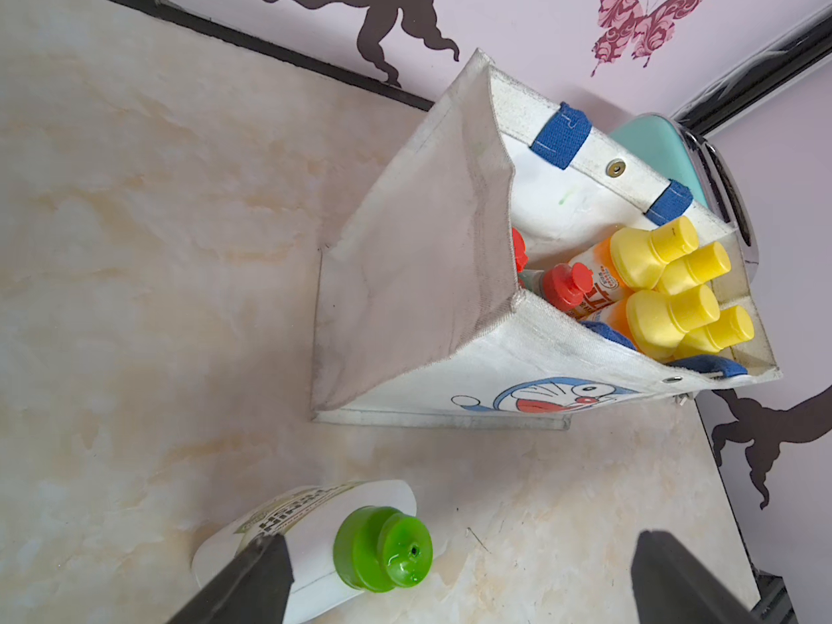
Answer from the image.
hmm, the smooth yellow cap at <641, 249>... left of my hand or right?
right

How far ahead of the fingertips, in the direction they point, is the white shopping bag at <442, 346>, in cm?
14.6 cm

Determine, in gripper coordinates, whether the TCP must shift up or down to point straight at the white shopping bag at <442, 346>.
down

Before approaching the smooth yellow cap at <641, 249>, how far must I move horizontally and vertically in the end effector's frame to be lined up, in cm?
right: 14.9 cm; down: 3.4 cm

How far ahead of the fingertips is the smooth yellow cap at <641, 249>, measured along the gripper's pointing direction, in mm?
279 mm

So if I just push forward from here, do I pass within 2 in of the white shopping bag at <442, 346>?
yep

